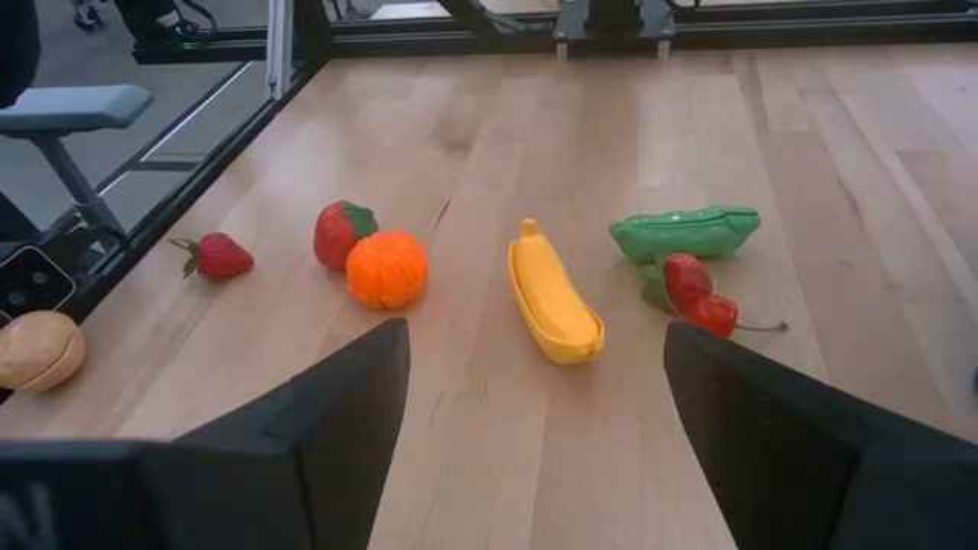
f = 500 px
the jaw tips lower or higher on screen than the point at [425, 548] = Higher
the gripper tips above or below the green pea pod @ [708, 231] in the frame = Below
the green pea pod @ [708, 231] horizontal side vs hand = Right
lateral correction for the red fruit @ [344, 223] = Left 4 inches
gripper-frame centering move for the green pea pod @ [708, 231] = Right 5 inches, down 1 inch
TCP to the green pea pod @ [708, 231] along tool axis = 8 inches
